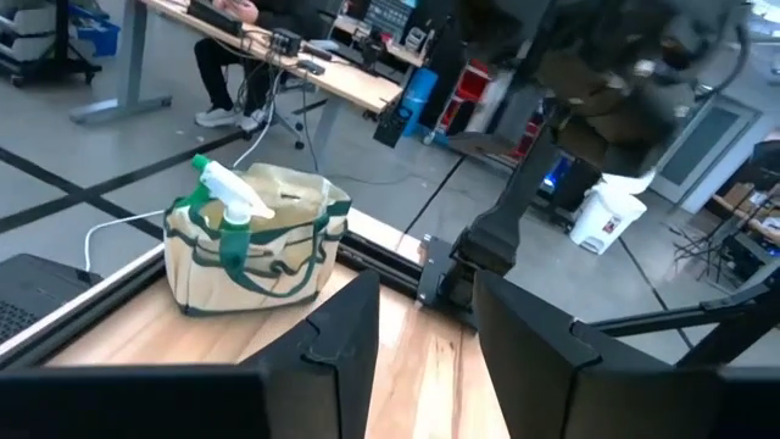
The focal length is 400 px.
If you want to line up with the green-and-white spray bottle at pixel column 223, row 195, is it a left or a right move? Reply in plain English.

For alignment with the green-and-white spray bottle at pixel column 223, row 195, the direction of travel is left.

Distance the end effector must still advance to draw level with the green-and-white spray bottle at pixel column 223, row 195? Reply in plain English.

The forward distance from the fingertips along the gripper's axis to the green-and-white spray bottle at pixel column 223, row 195 is 288mm.

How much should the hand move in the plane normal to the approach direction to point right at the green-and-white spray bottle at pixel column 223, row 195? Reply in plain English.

The in-plane displacement from the gripper axis to the green-and-white spray bottle at pixel column 223, row 195 amounts to 183mm left and 55mm down.

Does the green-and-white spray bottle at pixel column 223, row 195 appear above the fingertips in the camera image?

Yes.

